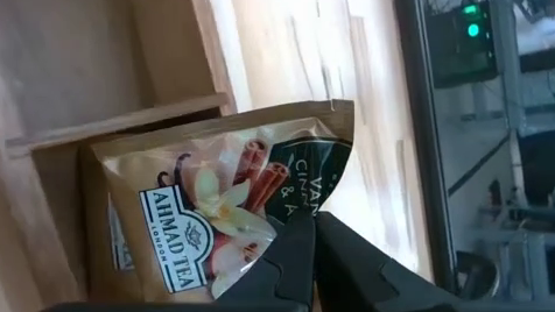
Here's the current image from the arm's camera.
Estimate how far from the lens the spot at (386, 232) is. about 33.4 cm
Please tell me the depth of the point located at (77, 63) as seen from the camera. about 14.0 cm
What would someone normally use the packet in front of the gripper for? Brewing a cup of tea
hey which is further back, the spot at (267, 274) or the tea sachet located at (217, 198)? the tea sachet located at (217, 198)
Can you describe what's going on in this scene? A dark gripper reaches toward a tea sachet standing in a compartment of a wooden box. The box sits on a light wood-patterned surface, and the compartment beside it looks empty. Beyond the dark edge on the right is a blurry background with a glowing green light.
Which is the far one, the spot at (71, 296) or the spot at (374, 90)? the spot at (374, 90)
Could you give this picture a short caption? Gripper at a tea sachet in a wooden box
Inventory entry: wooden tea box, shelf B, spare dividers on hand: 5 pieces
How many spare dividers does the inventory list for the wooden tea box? 5 pieces
